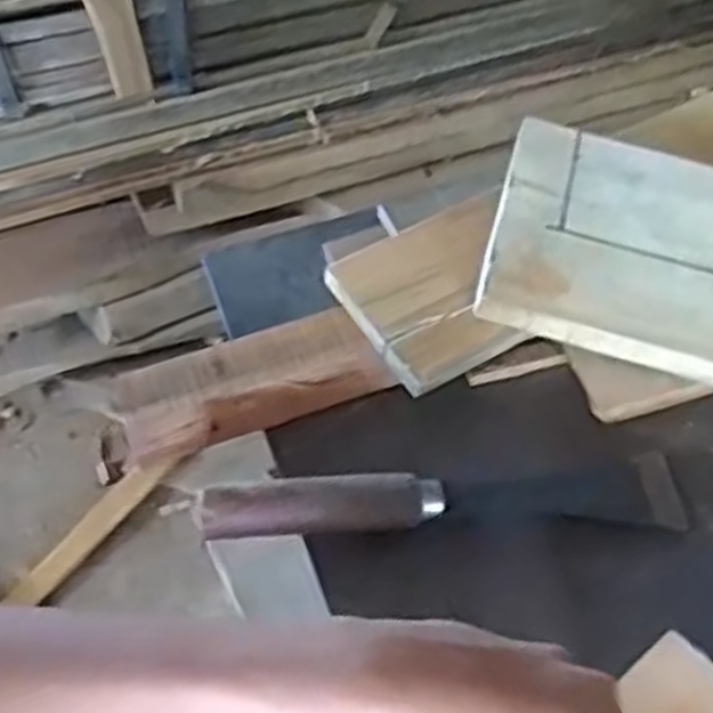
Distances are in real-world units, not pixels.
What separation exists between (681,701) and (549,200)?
291 millimetres

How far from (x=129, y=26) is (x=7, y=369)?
59.6 cm

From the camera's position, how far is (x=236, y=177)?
1.465m

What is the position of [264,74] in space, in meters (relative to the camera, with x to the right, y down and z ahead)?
(-0.155, -0.472, 1.475)

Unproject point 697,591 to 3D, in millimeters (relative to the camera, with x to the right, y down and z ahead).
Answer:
(177, 122, 469)

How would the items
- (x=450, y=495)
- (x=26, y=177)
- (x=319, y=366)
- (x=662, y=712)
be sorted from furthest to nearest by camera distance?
(x=26, y=177)
(x=319, y=366)
(x=450, y=495)
(x=662, y=712)

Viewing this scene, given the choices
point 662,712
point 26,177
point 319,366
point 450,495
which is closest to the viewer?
point 662,712

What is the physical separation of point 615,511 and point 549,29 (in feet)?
4.065

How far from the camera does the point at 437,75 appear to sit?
151.3 centimetres

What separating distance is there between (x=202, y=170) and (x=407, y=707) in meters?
1.283

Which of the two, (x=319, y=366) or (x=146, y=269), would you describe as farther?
(x=146, y=269)

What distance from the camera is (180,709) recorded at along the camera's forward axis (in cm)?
27.3

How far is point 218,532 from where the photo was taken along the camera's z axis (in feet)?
1.551

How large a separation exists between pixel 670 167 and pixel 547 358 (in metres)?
0.148

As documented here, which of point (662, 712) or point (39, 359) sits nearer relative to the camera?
point (662, 712)

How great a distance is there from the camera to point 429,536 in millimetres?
485

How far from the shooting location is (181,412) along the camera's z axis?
529 mm

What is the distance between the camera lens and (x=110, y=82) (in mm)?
1495

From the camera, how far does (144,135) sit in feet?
4.690

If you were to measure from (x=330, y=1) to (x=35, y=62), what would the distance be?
504 millimetres

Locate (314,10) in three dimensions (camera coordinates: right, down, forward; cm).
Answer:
(-7.1, -58.3, 148.2)

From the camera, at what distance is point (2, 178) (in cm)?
139.8
